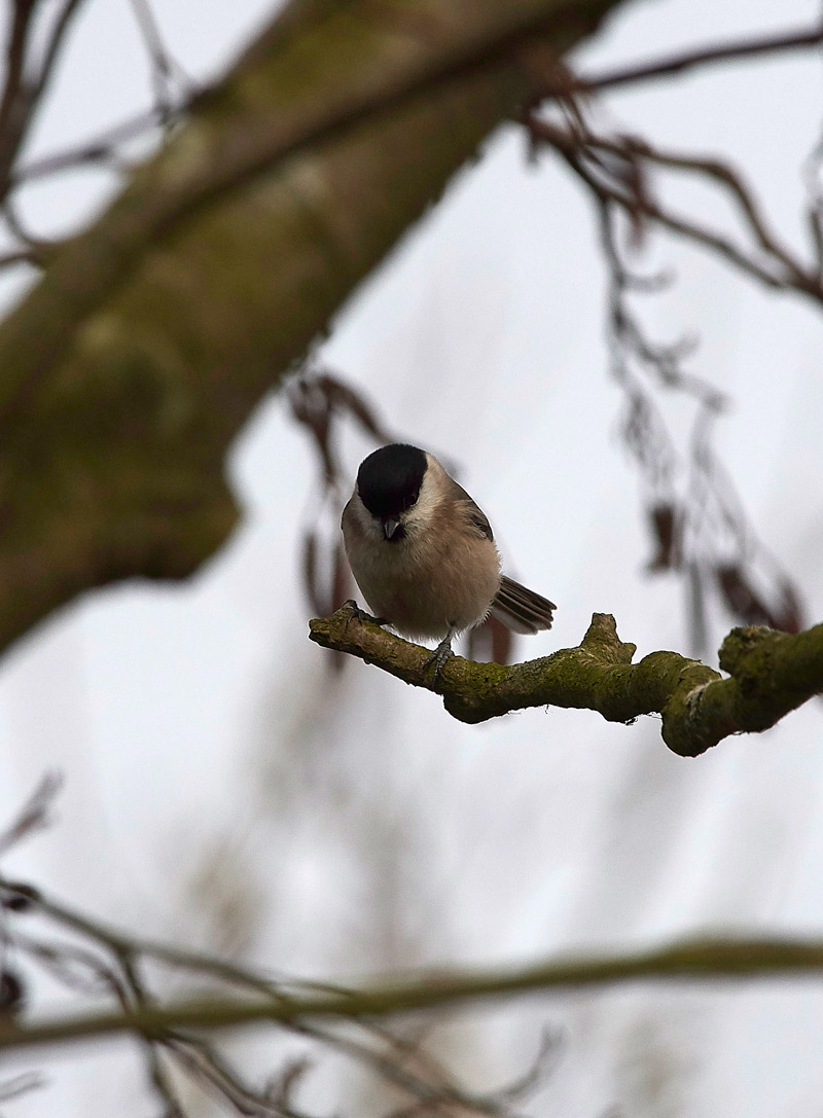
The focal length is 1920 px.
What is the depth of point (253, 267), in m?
0.337
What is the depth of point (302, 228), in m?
0.341
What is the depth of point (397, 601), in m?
0.586
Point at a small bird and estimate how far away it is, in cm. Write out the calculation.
Position in the image: (429, 552)
Edges: (360, 465), (514, 630)
Apparent size = √((514 − 360)² + (630 − 465)²) = 226 px
True size ≈ 6.9 cm
Depth = focal length × true size ÷ apparent size = 1920 × 6.9 ÷ 226 = 58.6 cm
